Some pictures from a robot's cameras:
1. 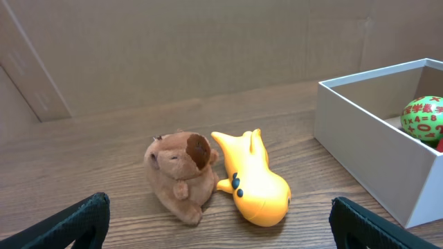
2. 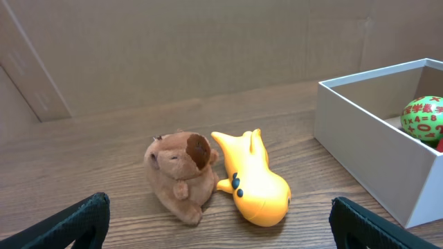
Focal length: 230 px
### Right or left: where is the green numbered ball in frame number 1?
right

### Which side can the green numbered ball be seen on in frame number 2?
right

